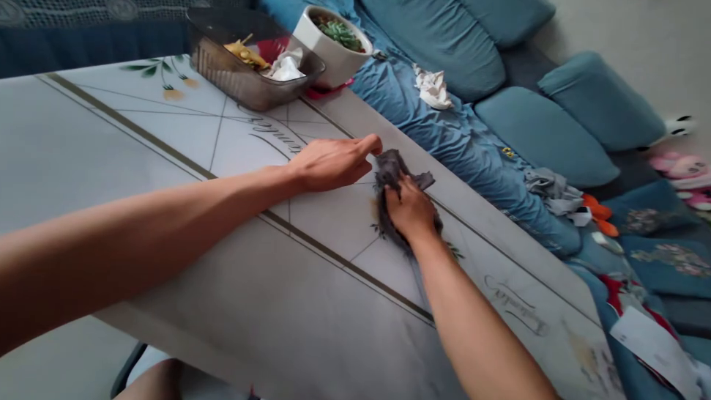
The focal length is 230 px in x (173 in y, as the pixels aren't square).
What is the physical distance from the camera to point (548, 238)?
3.778 feet

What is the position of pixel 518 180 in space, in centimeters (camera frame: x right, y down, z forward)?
(71.7, -12.3, 109.7)

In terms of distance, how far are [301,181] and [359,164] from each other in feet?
0.260

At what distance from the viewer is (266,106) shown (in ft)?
1.052

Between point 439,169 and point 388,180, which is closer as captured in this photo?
point 388,180

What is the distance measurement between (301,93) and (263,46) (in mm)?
124

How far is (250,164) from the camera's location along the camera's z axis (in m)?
0.285

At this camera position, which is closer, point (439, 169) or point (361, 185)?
point (361, 185)

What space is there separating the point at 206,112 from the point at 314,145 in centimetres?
16.0

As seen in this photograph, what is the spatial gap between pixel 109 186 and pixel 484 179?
1.070 m

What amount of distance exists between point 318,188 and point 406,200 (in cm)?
16.4

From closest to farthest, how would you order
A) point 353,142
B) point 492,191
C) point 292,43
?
point 353,142 < point 292,43 < point 492,191

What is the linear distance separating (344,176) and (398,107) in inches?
25.93

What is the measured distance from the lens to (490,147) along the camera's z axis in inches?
41.94

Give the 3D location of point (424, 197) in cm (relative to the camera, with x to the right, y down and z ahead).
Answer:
(11.4, -0.7, 40.1)

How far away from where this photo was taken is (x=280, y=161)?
0.311m

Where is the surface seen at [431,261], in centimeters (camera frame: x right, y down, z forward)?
(10.5, 11.4, 34.8)

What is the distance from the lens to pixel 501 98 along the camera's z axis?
3.858ft

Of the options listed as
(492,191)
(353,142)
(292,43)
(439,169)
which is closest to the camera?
(353,142)

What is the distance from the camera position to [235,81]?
0.266 meters

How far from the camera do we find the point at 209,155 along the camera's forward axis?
258 mm

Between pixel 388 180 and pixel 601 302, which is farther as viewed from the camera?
pixel 601 302

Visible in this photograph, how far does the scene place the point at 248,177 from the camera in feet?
0.772
